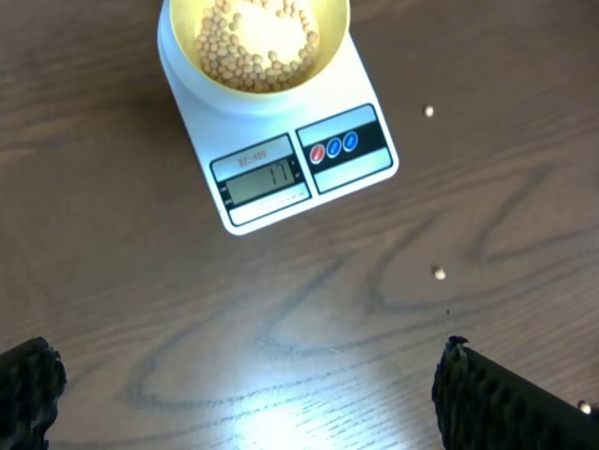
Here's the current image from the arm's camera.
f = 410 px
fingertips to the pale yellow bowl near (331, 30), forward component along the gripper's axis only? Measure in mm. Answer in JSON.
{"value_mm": 246}
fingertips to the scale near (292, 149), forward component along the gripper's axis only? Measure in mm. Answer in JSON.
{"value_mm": 245}
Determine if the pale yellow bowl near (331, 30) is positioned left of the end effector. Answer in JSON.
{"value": false}
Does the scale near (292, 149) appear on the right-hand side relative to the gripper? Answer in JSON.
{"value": true}
